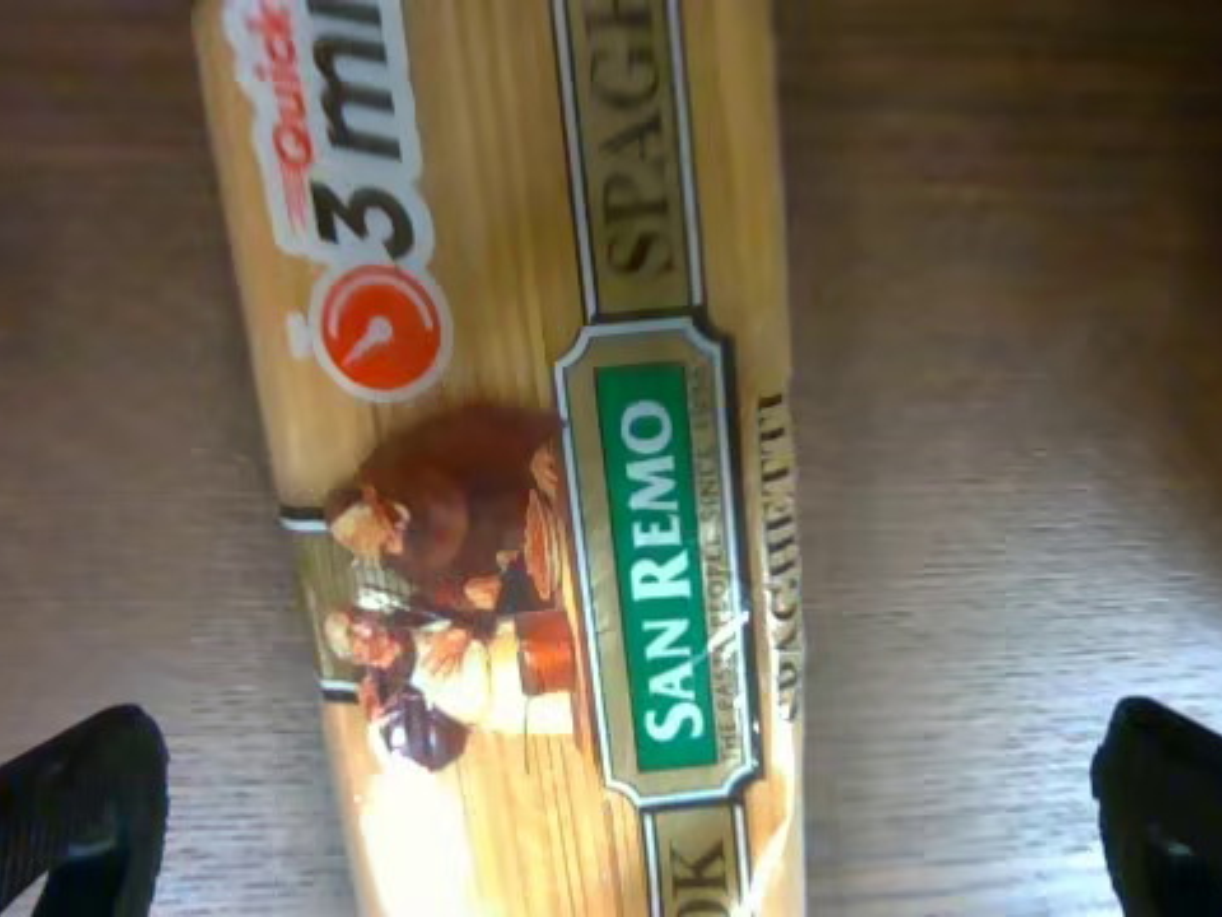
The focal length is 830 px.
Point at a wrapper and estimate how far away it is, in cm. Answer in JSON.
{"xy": [495, 156], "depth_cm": 11.2}
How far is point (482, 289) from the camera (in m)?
0.12
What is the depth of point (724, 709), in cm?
13.4
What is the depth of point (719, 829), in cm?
13.7
